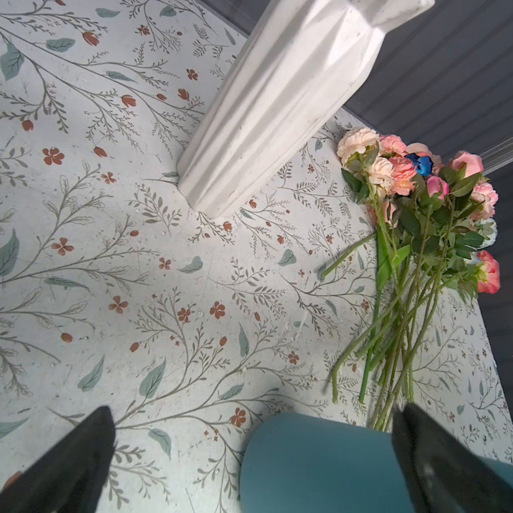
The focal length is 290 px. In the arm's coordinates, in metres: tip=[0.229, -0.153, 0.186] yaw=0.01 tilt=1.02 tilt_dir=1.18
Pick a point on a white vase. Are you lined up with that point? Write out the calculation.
White vase: at (305, 61)
Going straight down, the gripper lands at: (132, 411)
Offset right in the picture ≈ 0.030 m
Offset up in the picture ≈ 0.182 m
Picture right, in the arm's axes = (cos(yaw), sin(yaw)) = (cos(0.01), sin(0.01)) = (1.000, 0.010)
Picture up, in the arm's axes = (-sin(yaw), cos(yaw)) = (-0.010, 1.000)
Move = offset right · picture right + offset up · picture up = 0.030 · (1.000, 0.010) + 0.182 · (-0.010, 1.000) = (0.028, 0.182) m
New position = tip + move = (0.229, -0.153) + (0.028, 0.182) = (0.257, 0.029) m
Length of the move = √(0.028² + 0.182²) = 0.184 m
Lined up (within 0.02 m)? 0.184 ≥ 0.02, so no
